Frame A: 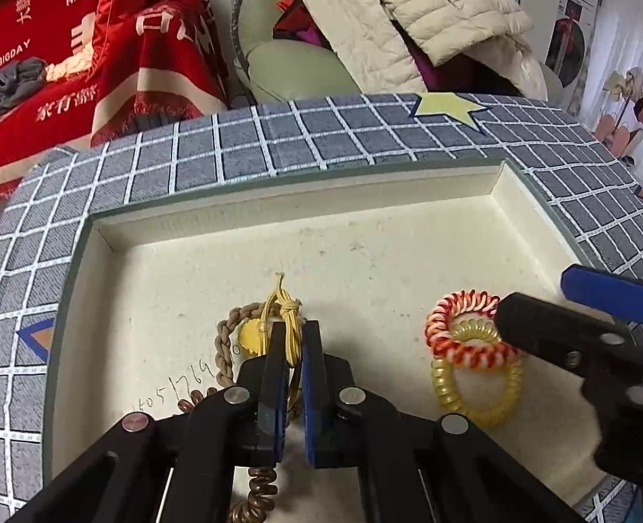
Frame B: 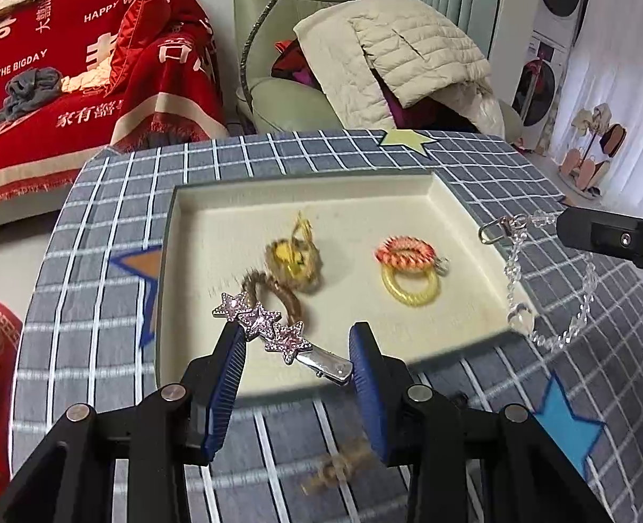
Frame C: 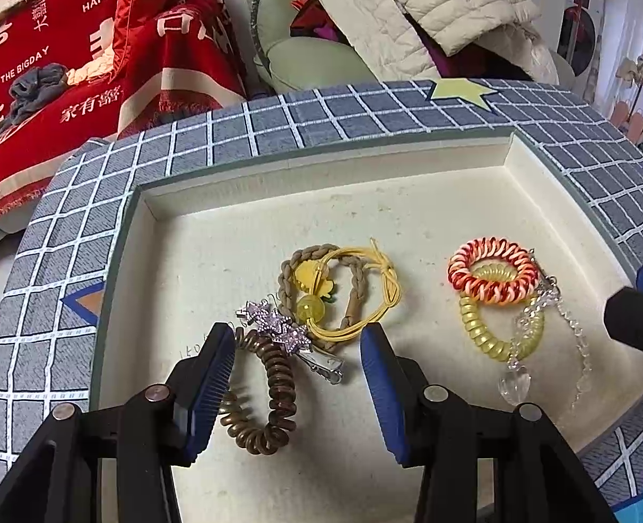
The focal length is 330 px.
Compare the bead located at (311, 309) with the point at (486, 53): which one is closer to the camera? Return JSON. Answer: {"answer": "bead located at (311, 309)"}
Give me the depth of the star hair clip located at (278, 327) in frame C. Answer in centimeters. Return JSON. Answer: {"answer_cm": 14.7}
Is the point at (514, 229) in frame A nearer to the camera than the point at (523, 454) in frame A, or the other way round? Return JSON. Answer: {"answer": "point at (523, 454) in frame A"}
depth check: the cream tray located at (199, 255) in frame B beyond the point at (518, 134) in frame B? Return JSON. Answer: {"answer": false}
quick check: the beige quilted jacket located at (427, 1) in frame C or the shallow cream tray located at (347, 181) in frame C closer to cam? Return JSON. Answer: {"answer": "shallow cream tray"}
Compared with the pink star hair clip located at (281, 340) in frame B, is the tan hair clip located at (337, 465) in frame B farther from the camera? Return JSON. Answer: {"answer": true}
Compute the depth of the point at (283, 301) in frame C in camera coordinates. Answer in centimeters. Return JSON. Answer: {"answer_cm": 16.2}
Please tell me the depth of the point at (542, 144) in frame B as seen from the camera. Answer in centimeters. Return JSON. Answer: {"answer_cm": 199.8}
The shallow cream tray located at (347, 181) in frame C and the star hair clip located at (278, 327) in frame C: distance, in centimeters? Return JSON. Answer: {"answer_cm": 12.2}
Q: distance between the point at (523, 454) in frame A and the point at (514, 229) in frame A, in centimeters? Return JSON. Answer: {"answer_cm": 15.7}
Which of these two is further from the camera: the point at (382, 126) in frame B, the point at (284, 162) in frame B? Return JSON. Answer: {"answer": "point at (382, 126) in frame B"}
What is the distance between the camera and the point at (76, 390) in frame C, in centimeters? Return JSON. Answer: {"answer_cm": 13.8}
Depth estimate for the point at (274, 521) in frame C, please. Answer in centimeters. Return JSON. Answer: {"answer_cm": 10.5}
